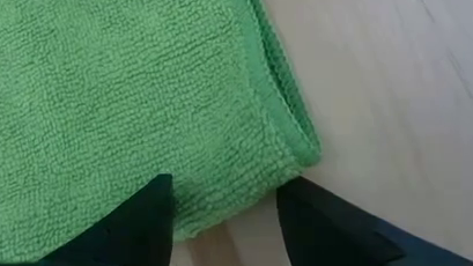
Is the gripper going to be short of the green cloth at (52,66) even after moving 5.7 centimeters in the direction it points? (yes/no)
No
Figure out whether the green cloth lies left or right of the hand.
Left
